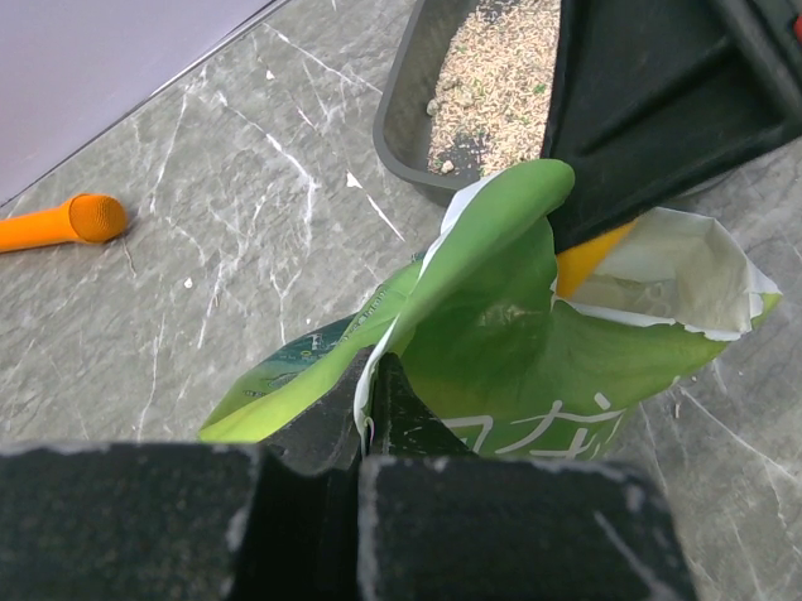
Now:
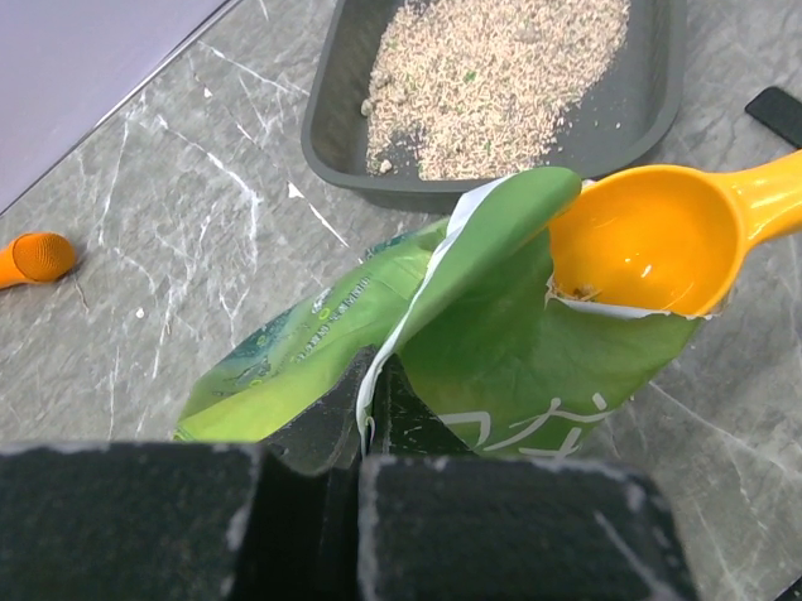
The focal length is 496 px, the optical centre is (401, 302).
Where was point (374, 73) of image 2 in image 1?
[442, 75]
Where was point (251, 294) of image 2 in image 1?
[303, 277]
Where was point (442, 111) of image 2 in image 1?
[508, 119]
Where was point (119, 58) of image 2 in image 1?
[183, 31]
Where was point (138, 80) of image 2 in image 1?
[199, 53]
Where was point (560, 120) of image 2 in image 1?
hidden
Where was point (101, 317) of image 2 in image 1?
[149, 283]
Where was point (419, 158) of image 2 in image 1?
[482, 162]
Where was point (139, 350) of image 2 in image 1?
[185, 319]
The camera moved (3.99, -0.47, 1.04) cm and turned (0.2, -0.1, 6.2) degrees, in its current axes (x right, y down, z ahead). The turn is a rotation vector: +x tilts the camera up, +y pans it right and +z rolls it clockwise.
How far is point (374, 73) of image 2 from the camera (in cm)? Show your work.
In image 1: (442, 75)
Lens distortion: small
Without the rotation = (442, 75) rotated by (-0.2, 0.1, -6.2) degrees = (418, 74)
Shift in x = 418 - 374 = 44 px
Pixels from centre = 418 - 401 = 17 px
Depth = (focal length * move right - pixels from centre * move ahead) / shift = (496 * 3.99 - 17 * 1.04) / 44 = (1979.04 - 17.68) / 44 = 1961.36 / 44 = 44.6 cm
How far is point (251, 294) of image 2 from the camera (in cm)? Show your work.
In image 1: (303, 277)
Lens distortion: small
Without the rotation = (303, 277) rotated by (-0.2, 0.1, -6.2) degrees = (302, 289)
Shift in x = 302 - 251 = 51 px
Pixels from centre = 302 - 401 = -99 px
Depth = (focal length * move right - pixels from centre * move ahead) / shift = (496 * 3.99 - (-99) * 1.04) / 51 = (1979.04 - (-102.96)) / 51 = 2082 / 51 = 40.8 cm
